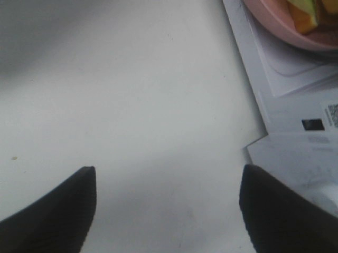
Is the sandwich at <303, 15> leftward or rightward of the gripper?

right

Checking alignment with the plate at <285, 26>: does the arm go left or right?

right

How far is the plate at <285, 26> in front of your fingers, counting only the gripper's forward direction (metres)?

0.161

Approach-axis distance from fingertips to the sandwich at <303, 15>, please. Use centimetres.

20.2

